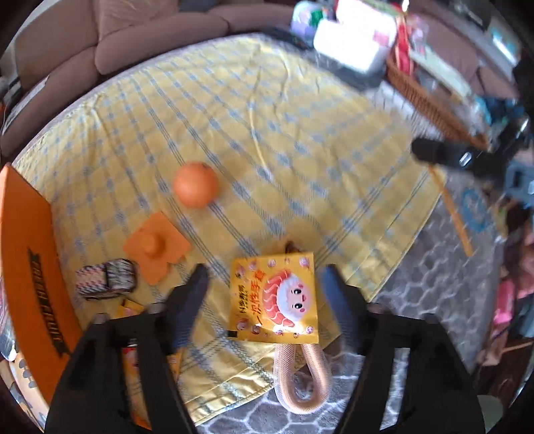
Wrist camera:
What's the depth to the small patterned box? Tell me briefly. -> Roughly 0.122 meters from the viewpoint.
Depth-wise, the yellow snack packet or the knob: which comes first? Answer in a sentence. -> Pretty sure it's the yellow snack packet.
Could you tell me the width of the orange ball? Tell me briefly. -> Around 0.037 meters, I'd say.
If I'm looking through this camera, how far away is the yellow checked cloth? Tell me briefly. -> Around 0.225 meters.
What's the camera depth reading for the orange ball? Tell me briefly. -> Close to 0.152 meters.
